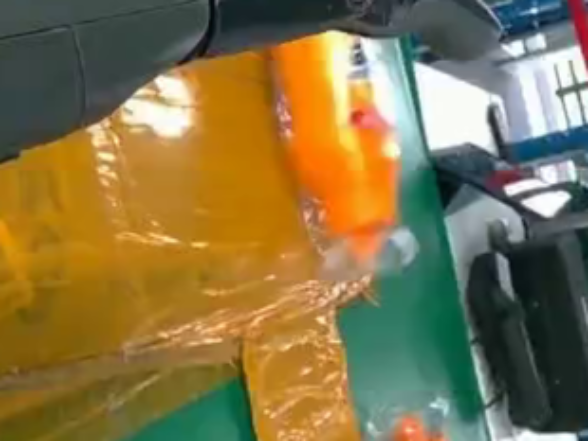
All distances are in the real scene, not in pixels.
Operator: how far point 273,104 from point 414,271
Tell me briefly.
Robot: About 25.0 centimetres.
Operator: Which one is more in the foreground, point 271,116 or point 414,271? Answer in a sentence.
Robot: Point 271,116 sits closer.
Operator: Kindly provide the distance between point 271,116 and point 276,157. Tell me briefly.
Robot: About 3.0 centimetres.
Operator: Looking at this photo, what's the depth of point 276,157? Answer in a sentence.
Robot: It's about 49.8 centimetres away.
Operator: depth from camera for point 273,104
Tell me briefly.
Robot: Estimated at 51.0 centimetres.
